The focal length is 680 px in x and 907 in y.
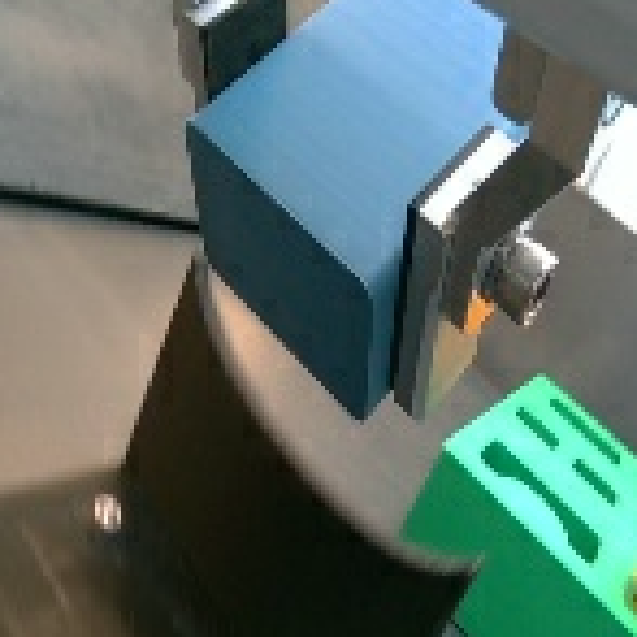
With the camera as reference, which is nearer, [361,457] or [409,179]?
[409,179]

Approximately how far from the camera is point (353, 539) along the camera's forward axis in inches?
7.68

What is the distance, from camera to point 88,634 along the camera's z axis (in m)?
0.19

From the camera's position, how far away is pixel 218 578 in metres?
0.22

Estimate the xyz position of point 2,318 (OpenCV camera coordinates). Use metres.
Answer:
(-0.135, 0.000, 0.286)

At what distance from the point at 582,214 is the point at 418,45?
0.50m

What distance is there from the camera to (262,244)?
0.13 meters

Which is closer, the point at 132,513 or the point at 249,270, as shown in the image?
the point at 249,270

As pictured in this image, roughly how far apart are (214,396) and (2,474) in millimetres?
75

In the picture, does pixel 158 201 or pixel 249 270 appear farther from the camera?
pixel 158 201

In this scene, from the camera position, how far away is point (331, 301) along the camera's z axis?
4.81 inches

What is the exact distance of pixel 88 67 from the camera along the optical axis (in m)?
0.42

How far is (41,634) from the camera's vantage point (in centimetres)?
17.7

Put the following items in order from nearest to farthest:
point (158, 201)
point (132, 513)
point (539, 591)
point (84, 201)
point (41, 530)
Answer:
point (41, 530), point (132, 513), point (539, 591), point (84, 201), point (158, 201)

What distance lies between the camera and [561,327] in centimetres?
58.5

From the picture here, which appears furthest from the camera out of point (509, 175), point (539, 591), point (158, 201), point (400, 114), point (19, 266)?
point (158, 201)

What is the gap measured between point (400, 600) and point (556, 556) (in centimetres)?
12.4

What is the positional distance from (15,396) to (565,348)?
0.46 meters

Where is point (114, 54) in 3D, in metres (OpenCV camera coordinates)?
(-0.131, -0.127, 0.443)

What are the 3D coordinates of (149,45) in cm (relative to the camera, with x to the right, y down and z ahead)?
(-11.6, -14.0, 47.4)

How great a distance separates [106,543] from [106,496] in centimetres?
1.3

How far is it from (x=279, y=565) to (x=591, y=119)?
14.9 centimetres

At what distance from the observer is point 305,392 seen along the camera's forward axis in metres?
0.39
